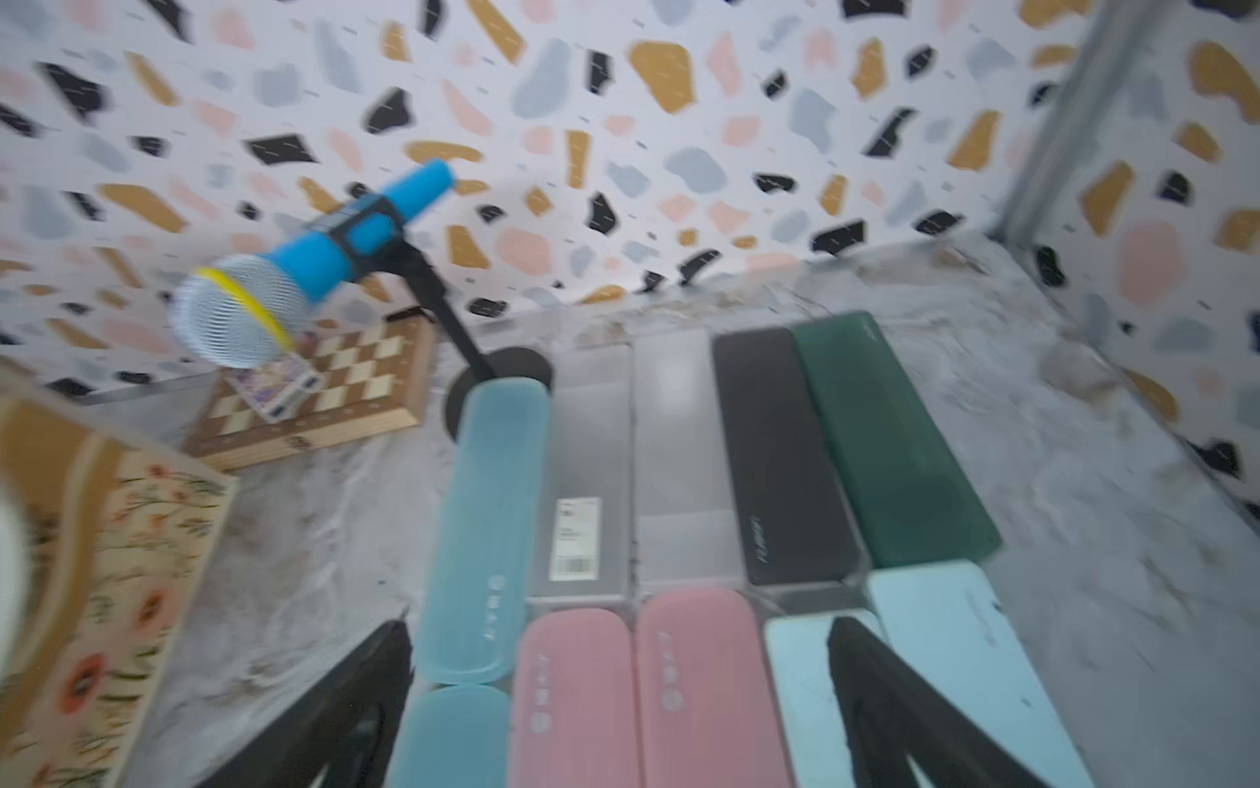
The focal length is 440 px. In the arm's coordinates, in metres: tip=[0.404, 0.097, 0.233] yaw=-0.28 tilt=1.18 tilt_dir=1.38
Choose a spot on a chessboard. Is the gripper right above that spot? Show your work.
Chessboard: pixel (374, 365)
Going straight down, the gripper lands at: (695, 737)
Error right in the image: about -0.299 m
Error up in the image: about 0.291 m
Image right, in the arm's axes = (cos(yaw), sin(yaw)) = (cos(-0.28), sin(-0.28)) = (0.961, -0.276)
Image up, in the arm's axes = (-sin(yaw), cos(yaw)) = (0.276, 0.961)
Move = error right * image right + error up * image up = -0.299 * (0.961, -0.276) + 0.291 * (0.276, 0.961) = (-0.207, 0.362) m
Goal = tip + move = (0.404, 0.097) + (-0.207, 0.362) = (0.197, 0.459) m
Distance to move = sqrt((-0.207)^2 + 0.362^2) = 0.417 m
Lined up (within 0.02 m)? 0.417 >= 0.02, so no
